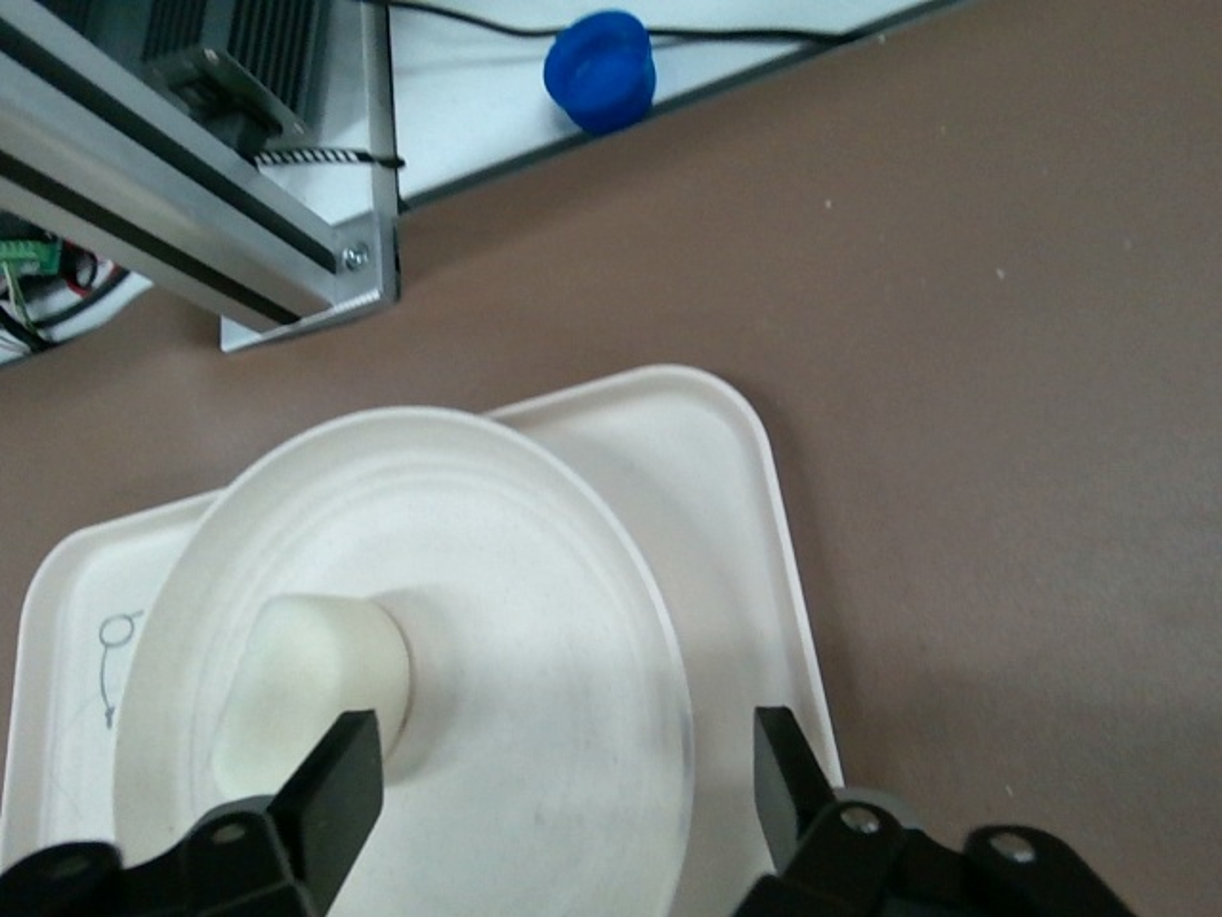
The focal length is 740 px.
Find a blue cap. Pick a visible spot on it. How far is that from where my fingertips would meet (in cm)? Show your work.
Where the fingertips would meet: pixel (567, 730), depth ≈ 16.4 cm
Blue cap: pixel (600, 77), depth ≈ 27.8 cm
Forward = object depth - fingertip depth = 27.8 - 16.4 = 11.4 cm
Right of the fingertips ≈ 0.5 cm
Down from the fingertips ≈ -20.5 cm
Distance = √(forward² + right² + down²) = √(11.4² + 0.5² + (-20.5)²) = 23.5 cm
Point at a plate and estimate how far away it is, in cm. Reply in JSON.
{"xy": [541, 759], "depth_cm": 21.9}
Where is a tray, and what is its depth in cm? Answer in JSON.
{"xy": [669, 444], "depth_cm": 23.1}
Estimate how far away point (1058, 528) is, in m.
0.193
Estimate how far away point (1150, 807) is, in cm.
17.3
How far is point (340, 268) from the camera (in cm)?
29.1
